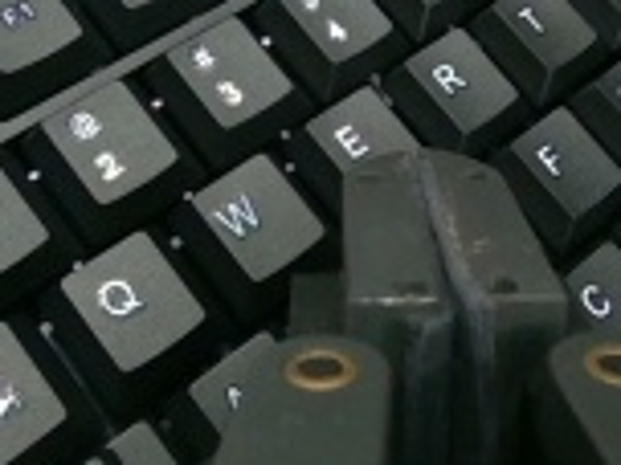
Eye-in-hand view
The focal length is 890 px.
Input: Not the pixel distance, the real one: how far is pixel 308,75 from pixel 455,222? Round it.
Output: 5 cm.
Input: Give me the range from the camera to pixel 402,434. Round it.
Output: 8 cm.
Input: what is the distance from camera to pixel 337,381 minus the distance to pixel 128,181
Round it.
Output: -4 cm.
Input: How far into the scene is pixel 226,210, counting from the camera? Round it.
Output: 11 cm.
